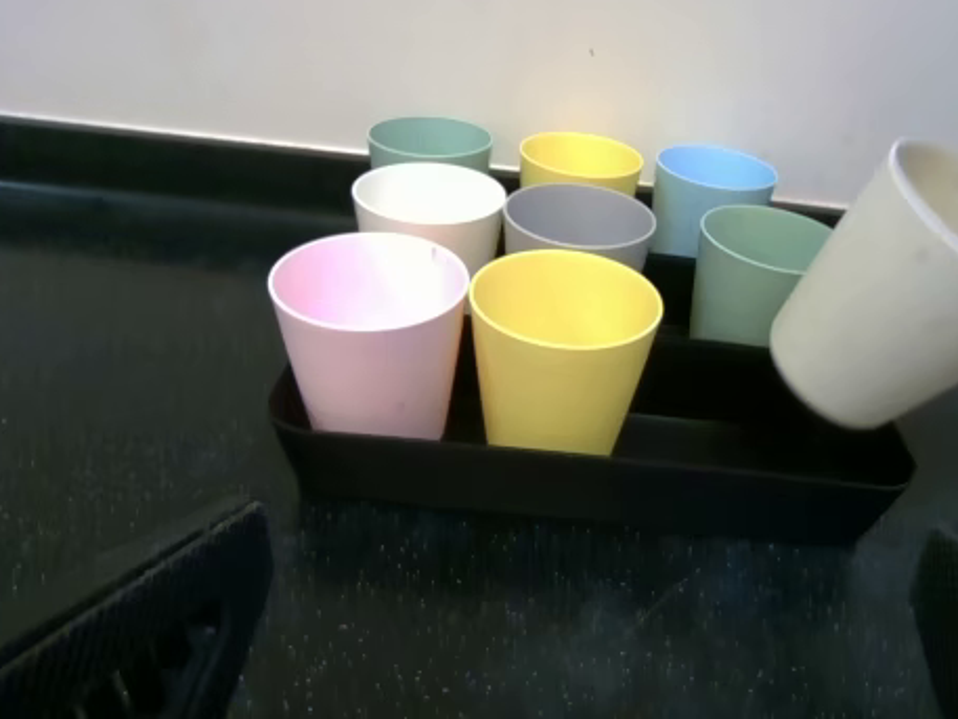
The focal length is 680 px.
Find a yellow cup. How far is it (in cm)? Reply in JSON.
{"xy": [564, 307], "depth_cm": 29.3}
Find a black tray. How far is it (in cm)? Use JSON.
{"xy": [755, 439], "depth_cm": 34.3}
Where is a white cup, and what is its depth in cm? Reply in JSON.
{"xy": [904, 313], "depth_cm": 21.2}
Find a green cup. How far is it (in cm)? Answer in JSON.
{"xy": [761, 240], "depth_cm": 36.3}
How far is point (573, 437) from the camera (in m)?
0.27
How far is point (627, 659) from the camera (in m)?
0.24
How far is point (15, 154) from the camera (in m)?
0.48
